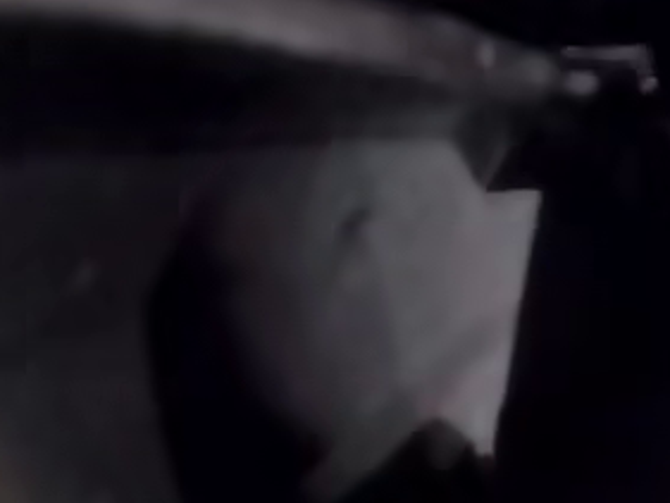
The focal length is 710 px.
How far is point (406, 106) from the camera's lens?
6.1 cm

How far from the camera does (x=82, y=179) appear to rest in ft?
0.191

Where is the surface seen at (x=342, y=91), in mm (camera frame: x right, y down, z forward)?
(1, -13, 57)

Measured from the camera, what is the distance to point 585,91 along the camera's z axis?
65 mm

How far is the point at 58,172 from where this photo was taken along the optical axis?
5.6cm

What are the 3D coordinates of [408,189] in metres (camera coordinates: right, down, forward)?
(0.009, -0.008, 0.086)

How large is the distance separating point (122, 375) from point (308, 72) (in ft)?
0.121

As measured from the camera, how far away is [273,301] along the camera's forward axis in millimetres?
80

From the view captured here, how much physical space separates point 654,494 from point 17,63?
56 mm

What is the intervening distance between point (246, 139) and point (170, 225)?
1.3 cm

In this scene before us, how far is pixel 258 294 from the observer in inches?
3.10

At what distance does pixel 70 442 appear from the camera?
0.069 meters

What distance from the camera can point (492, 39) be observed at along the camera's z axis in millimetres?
61

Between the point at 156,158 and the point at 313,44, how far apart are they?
0.017 meters

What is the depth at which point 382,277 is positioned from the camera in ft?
0.284

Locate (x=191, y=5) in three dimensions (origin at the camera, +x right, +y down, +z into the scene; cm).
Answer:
(-0.9, -1.6, 4.5)
